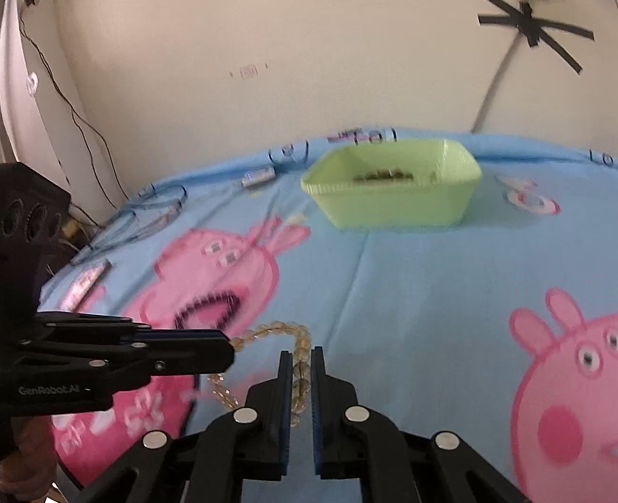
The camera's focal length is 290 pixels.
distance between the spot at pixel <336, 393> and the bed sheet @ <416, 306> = 4.8 inches
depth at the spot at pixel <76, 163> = 24.4 inches
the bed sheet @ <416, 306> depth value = 7.3 inches
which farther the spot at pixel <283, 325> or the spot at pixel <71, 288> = the spot at pixel <71, 288>
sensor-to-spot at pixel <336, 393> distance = 3.3 inches
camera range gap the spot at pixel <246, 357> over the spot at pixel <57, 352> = 4.1 inches
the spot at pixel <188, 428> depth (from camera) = 5.7 inches
